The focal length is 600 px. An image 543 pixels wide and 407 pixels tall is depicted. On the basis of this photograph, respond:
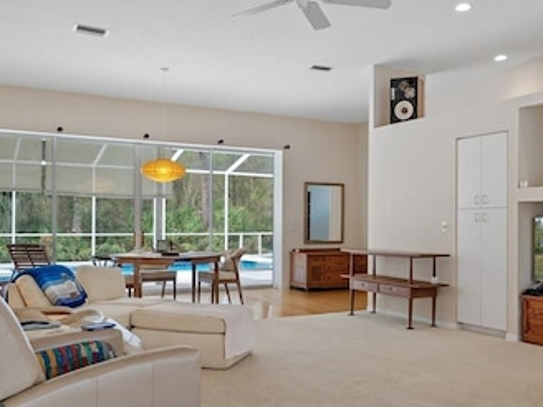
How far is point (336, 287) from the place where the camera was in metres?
10.2

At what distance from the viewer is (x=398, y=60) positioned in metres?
7.35

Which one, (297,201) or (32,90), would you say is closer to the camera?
(32,90)

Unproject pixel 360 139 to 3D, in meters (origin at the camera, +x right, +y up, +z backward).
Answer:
(1.70, 1.20, -11.40)

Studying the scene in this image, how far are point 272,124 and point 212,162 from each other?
4.15ft

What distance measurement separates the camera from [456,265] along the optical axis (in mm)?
6537

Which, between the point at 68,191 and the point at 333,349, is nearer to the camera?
the point at 333,349

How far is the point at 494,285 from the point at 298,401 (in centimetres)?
309

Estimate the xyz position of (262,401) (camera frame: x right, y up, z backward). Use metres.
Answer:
(-0.05, -1.29, -3.86)

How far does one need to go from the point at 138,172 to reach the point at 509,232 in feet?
19.5

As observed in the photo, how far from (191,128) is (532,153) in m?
5.68

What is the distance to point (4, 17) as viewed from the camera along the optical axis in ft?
19.6

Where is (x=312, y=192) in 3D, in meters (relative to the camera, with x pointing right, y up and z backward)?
(0.76, 0.19, -10.98)

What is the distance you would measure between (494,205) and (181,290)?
5495 millimetres

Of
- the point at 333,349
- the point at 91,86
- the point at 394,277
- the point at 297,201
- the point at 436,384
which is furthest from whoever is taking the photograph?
the point at 297,201

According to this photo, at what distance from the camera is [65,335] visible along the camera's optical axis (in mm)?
2976

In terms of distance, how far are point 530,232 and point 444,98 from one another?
3.41m

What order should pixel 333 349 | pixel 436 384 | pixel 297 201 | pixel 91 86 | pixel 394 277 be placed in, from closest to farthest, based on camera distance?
pixel 436 384 < pixel 333 349 < pixel 394 277 < pixel 91 86 < pixel 297 201

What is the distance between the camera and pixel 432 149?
6.89 meters

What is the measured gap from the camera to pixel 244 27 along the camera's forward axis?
20.0ft

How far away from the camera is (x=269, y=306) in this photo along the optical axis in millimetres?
8256

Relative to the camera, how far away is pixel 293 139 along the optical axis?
10852mm

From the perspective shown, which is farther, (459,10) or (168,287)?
(168,287)
